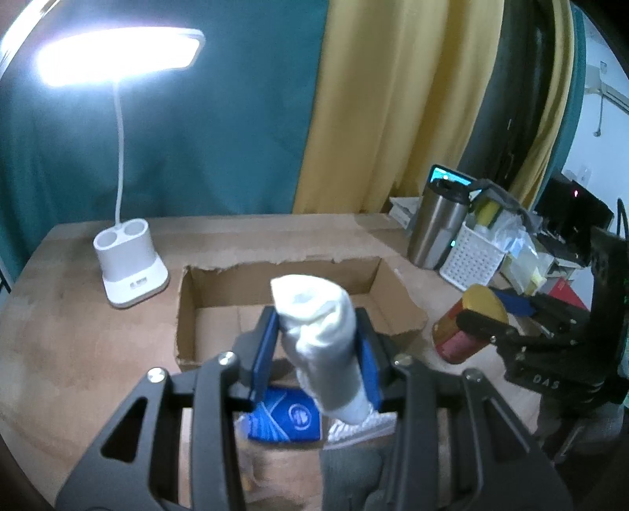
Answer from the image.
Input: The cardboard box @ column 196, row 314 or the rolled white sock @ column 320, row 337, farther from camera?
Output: cardboard box
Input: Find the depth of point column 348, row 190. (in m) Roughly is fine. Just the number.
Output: 0.51
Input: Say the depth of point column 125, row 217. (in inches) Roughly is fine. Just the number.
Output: 15
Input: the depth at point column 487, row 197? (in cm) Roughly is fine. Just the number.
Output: 33
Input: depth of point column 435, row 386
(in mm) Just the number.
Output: 60
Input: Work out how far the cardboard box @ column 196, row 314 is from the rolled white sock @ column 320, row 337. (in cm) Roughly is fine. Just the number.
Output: 23
